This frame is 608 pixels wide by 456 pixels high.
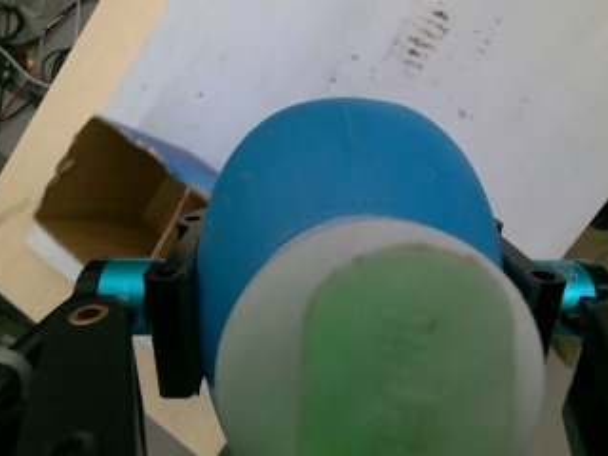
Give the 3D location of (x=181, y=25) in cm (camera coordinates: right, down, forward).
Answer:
(-13.7, -22.6, 45.7)

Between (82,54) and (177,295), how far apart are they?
0.523 meters

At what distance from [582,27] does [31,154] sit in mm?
627

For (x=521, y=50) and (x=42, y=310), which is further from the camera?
(x=42, y=310)

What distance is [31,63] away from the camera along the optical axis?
123.0 centimetres

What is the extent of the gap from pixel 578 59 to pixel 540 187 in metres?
0.127

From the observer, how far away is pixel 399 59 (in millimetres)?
423

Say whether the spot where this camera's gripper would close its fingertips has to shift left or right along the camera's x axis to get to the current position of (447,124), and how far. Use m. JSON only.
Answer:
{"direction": "right", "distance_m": 0.137}

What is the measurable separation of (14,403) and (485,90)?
44.7cm

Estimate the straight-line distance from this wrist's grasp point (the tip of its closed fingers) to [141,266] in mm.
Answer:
50

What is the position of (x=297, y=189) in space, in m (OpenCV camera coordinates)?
(-0.001, -0.007, 0.077)

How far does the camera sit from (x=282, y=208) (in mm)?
76

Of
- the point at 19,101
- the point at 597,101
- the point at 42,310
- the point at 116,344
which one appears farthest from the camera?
the point at 19,101

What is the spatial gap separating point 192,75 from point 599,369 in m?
0.469

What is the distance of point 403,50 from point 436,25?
0.039 metres

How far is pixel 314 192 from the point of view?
7.6cm

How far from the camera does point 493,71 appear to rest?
411 mm

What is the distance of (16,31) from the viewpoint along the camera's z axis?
1232 mm

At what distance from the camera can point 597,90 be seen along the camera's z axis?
0.398 meters

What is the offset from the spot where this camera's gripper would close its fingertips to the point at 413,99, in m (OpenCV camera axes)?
(0.104, -0.139, 0.309)

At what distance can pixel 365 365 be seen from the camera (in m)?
0.058

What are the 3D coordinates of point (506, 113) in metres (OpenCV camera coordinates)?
(0.201, -0.114, 0.410)

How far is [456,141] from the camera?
418 mm

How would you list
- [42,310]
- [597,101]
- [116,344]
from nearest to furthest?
[116,344] → [597,101] → [42,310]

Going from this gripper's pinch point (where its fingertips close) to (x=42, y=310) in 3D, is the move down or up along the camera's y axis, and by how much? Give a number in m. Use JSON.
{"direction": "down", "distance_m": 0.097}

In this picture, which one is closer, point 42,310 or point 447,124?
point 447,124

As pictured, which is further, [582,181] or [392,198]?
[582,181]
